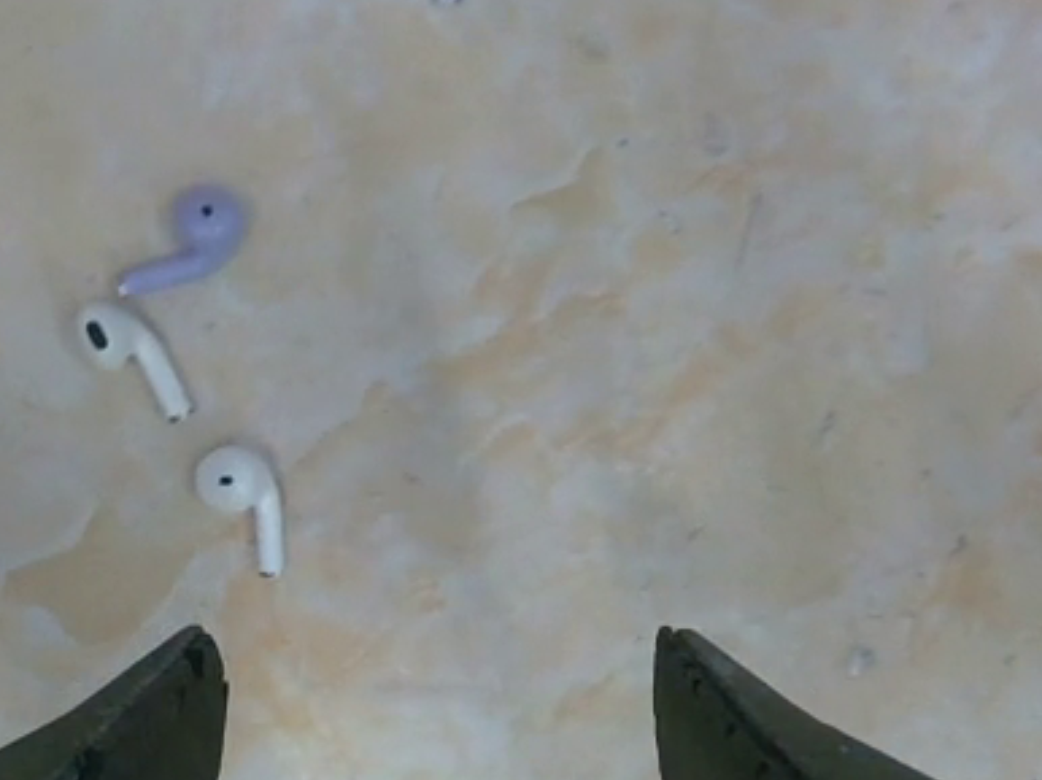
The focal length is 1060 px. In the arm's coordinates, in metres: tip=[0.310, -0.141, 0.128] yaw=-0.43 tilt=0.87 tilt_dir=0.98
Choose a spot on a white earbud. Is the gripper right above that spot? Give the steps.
White earbud: pixel (233, 479)
Going straight down, the gripper lands at: (364, 592)
Offset right in the image ~ -0.031 m
Offset up in the image ~ 0.027 m
Image right, in the arm's axes = (cos(yaw), sin(yaw)) = (cos(-0.43), sin(-0.43)) = (0.909, -0.417)
Image up, in the arm's axes = (-sin(yaw), cos(yaw)) = (0.417, 0.909)
Move = offset right * image right + offset up * image up = -0.031 * (0.909, -0.417) + 0.027 * (0.417, 0.909) = (-0.017, 0.037) m
New position = tip + move = (0.310, -0.141) + (-0.017, 0.037) = (0.293, -0.104) m
Distance to move = sqrt((-0.017)**2 + 0.037**2) = 0.041 m
Lined up (within 0.02 m)? 0.041 >= 0.02, so no
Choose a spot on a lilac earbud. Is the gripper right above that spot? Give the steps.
Lilac earbud: pixel (209, 217)
Going straight down, the gripper lands at: (364, 592)
Offset right in the image ~ -0.036 m
Offset up in the image ~ 0.086 m
Image right, in the arm's axes = (cos(yaw), sin(yaw)) = (cos(-0.43), sin(-0.43)) = (0.909, -0.417)
Image up, in the arm's axes = (-sin(yaw), cos(yaw)) = (0.417, 0.909)
Move = offset right * image right + offset up * image up = -0.036 * (0.909, -0.417) + 0.086 * (0.417, 0.909) = (0.003, 0.093) m
New position = tip + move = (0.310, -0.141) + (0.003, 0.093) = (0.313, -0.048) m
Distance to move = sqrt(0.003**2 + 0.093**2) = 0.093 m
Lined up (within 0.02 m)? 0.093 >= 0.02, so no
